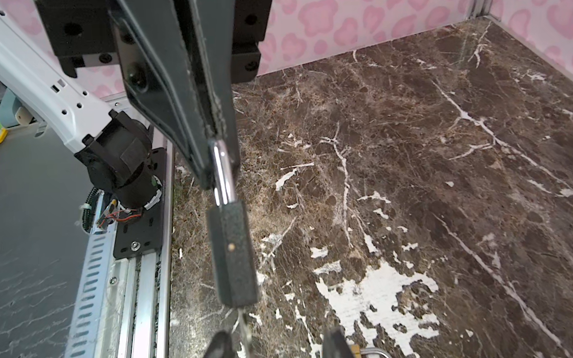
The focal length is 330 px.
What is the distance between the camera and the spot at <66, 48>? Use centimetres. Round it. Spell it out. fourteen centimetres
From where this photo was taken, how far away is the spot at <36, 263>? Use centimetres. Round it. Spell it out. forty-nine centimetres
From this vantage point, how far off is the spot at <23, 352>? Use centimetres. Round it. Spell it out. forty-one centimetres
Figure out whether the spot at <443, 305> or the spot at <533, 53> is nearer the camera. the spot at <443, 305>
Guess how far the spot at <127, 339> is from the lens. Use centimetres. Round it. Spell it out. forty-one centimetres
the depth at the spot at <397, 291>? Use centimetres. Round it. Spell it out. forty centimetres
